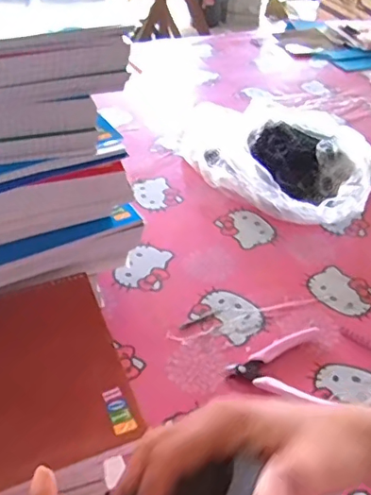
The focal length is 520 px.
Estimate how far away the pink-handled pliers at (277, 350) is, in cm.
57.9
